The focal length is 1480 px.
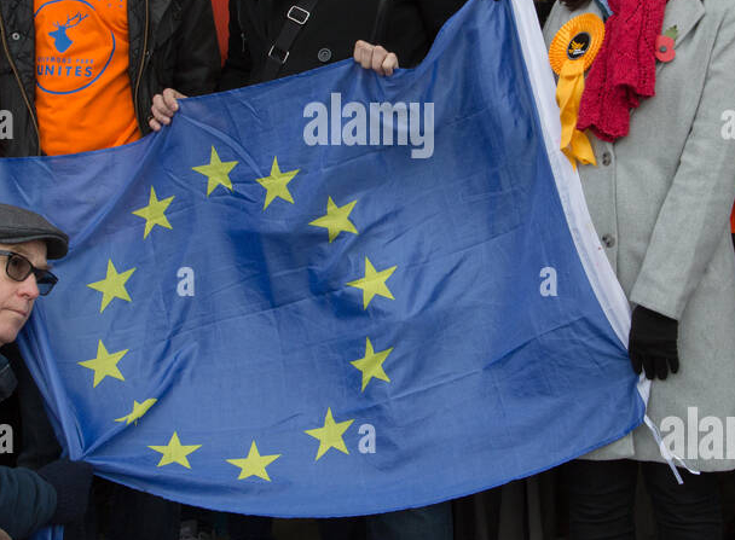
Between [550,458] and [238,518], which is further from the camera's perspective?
[238,518]

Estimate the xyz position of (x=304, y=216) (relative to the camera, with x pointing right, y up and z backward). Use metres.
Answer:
(-0.19, 0.16, -4.33)

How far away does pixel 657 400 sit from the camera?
3.93 m

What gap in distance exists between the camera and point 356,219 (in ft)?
14.1

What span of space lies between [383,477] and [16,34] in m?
1.70

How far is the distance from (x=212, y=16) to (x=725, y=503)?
274 cm

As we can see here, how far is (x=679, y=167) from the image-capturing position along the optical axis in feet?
12.8

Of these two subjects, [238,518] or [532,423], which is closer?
[532,423]

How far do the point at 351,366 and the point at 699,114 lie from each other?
3.94 ft

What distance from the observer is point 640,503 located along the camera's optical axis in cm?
567

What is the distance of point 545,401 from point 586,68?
91 cm

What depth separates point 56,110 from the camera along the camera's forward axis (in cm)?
444

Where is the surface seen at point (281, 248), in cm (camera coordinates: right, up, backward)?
(-25, 6, -436)

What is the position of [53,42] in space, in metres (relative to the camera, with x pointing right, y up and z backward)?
(-0.94, 0.68, -4.41)

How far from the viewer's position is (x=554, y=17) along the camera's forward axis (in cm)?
418

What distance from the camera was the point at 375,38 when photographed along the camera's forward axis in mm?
4291

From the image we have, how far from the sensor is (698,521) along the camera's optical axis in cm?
400

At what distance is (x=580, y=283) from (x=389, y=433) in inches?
26.7

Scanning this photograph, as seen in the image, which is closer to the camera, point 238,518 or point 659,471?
point 659,471

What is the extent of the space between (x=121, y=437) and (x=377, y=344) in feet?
2.52

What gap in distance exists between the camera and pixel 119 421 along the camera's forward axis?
4.21 metres
